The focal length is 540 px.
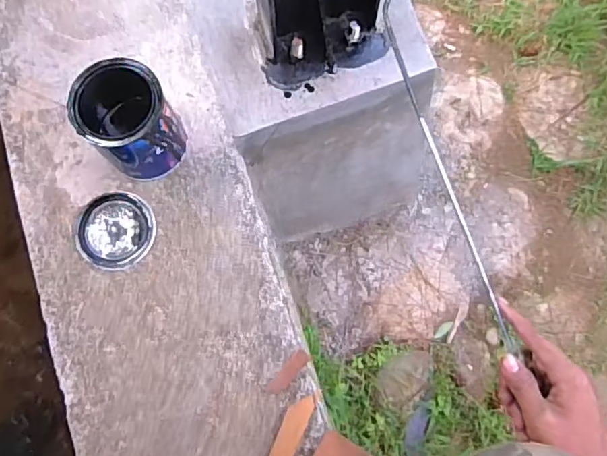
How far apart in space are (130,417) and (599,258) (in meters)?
1.166

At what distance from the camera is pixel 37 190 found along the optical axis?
732mm

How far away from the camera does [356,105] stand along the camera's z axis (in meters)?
0.782

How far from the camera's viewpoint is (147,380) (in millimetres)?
671

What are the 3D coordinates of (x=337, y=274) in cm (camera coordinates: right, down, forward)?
(8.1, 11.2, 129.8)

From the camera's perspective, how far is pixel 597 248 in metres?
1.338

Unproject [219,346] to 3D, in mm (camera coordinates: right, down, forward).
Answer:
(-106, 149, 680)

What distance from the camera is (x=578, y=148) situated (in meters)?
1.389

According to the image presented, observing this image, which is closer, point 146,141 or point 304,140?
point 146,141

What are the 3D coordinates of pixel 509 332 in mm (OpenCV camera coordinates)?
(199, 101, 522)

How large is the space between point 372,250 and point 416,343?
0.241m

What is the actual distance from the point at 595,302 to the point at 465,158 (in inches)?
18.45

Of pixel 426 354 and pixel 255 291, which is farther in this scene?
pixel 426 354

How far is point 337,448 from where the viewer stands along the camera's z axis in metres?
0.645

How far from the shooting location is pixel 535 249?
1.340 metres

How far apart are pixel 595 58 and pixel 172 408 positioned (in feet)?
4.492

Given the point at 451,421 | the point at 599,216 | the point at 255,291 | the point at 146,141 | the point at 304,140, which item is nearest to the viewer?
the point at 146,141

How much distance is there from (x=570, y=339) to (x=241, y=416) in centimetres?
91.8

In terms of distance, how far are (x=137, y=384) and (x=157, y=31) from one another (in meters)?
0.492

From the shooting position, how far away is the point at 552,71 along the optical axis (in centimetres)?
143.0

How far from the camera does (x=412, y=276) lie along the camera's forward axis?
1.316 meters

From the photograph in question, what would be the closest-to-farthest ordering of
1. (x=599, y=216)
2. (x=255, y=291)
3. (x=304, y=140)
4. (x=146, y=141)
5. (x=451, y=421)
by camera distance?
(x=146, y=141)
(x=255, y=291)
(x=304, y=140)
(x=451, y=421)
(x=599, y=216)

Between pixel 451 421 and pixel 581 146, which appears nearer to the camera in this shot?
pixel 451 421
